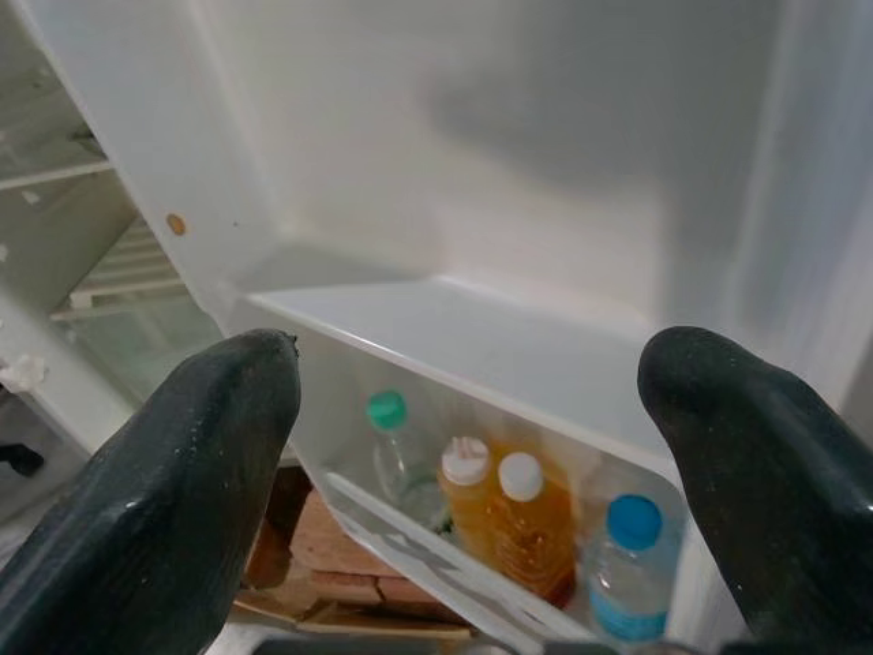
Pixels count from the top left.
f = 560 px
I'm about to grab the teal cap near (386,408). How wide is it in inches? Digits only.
1.2
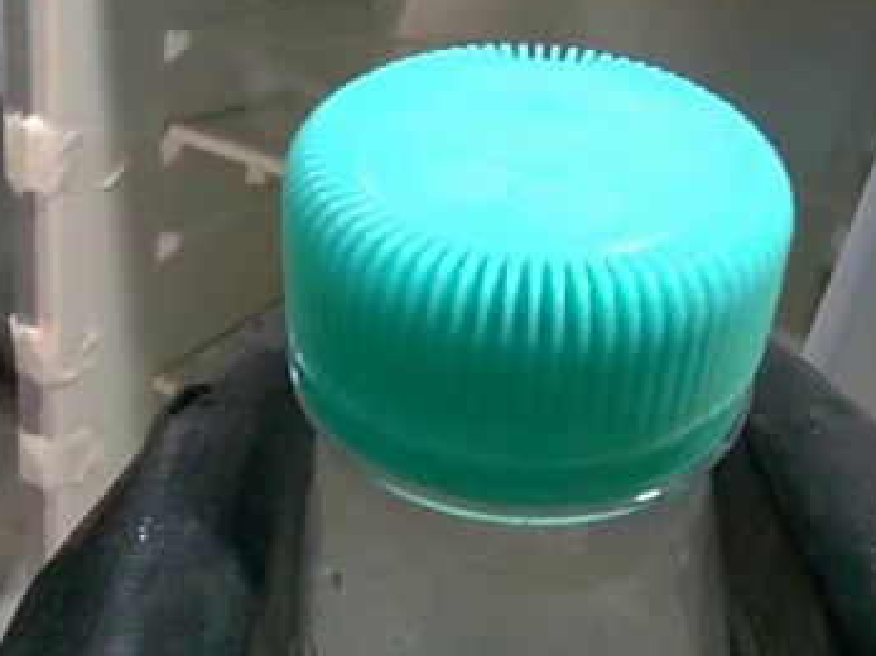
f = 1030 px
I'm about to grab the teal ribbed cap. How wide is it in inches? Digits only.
1.3
